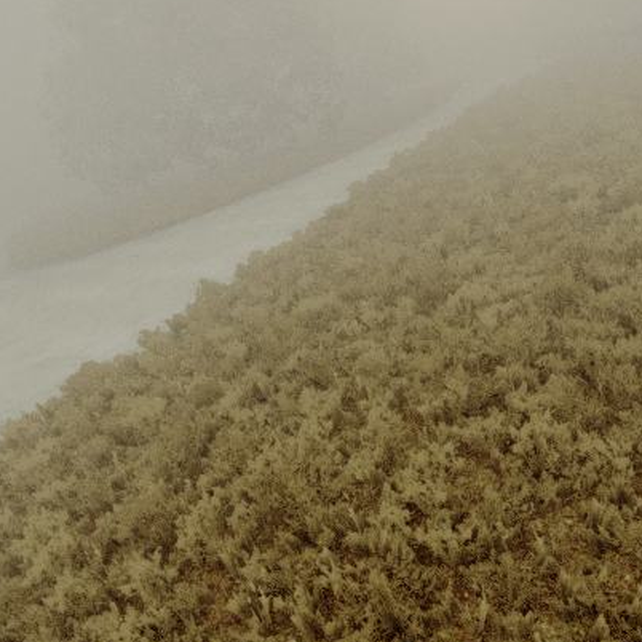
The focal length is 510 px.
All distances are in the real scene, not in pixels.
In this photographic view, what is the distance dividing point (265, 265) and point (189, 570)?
10.2 metres

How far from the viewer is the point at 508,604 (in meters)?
3.94

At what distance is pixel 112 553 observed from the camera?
6.14 m

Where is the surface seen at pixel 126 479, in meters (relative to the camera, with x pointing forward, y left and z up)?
(7.19, 2.64, -2.21)

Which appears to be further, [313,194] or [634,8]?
[634,8]

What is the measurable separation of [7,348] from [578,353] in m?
17.8

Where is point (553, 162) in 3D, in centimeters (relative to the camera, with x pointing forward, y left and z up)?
(1368, -635, 429)

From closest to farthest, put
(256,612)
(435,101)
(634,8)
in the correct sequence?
(256,612) < (435,101) < (634,8)

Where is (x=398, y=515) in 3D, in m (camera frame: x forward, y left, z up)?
(4.77, -0.76, -1.88)

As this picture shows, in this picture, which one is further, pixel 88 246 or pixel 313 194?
pixel 88 246

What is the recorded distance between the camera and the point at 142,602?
5.22 meters

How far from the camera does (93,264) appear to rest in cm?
2576

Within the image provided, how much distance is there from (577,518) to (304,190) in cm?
2388

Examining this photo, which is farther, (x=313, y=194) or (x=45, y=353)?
(x=313, y=194)

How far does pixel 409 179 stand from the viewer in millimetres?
17275

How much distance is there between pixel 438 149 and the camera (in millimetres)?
20544

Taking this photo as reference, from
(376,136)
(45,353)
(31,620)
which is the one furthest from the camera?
(376,136)
